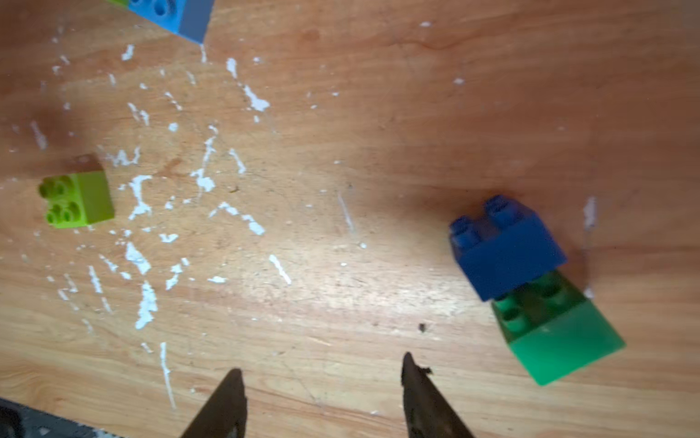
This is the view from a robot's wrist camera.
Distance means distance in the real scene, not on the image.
<question>How far off is point <353, 226> from point <458, 285>?</question>
<answer>5.8 centimeters.</answer>
<question>Compute the depth of point <353, 226> in camera coordinates.</question>
<answer>16.3 centimeters.</answer>
<question>What depth does the camera see point <458, 285> at?</question>
<answer>15.7 centimeters.</answer>
<question>Estimate how far from the lens point <683, 30> is.</question>
<answer>12.1 centimeters.</answer>
